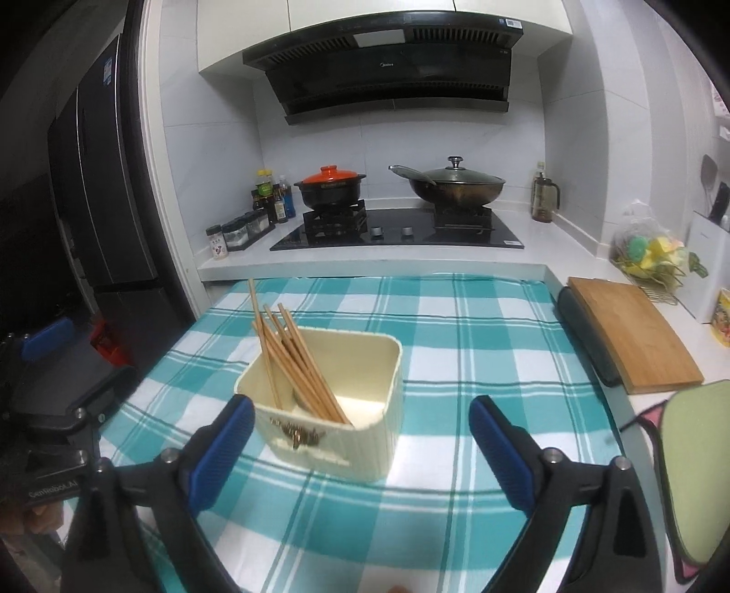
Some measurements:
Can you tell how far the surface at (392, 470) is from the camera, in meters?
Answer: Looks like 0.295 m.
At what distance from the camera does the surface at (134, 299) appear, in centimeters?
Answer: It's about 91.9 cm away.
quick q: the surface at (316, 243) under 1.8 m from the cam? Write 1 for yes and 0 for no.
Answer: 1
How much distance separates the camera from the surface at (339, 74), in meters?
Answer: Its depth is about 0.718 m.
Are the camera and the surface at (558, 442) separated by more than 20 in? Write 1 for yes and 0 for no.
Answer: 0
